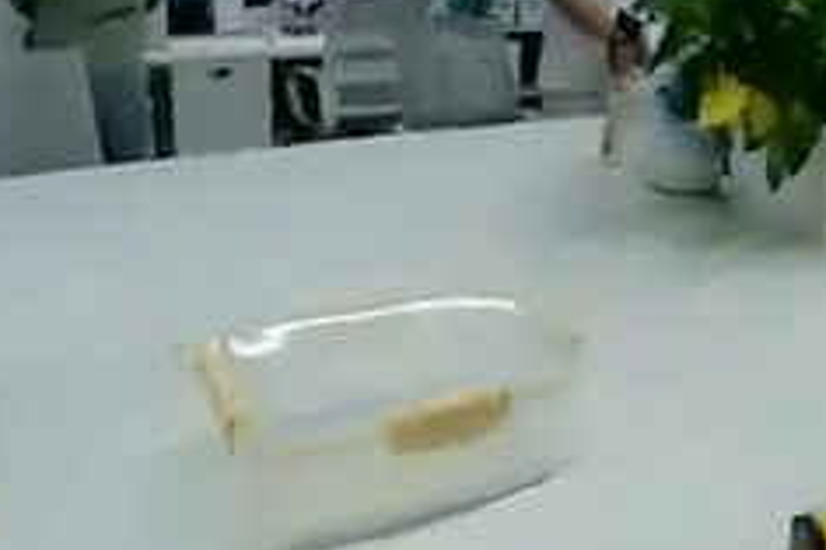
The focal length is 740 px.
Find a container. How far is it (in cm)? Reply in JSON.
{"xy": [369, 425], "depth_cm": 30.9}
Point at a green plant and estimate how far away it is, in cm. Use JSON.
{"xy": [789, 50], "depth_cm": 64.8}
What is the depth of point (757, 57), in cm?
66.3
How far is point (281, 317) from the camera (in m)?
0.559
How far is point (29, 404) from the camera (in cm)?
41.5
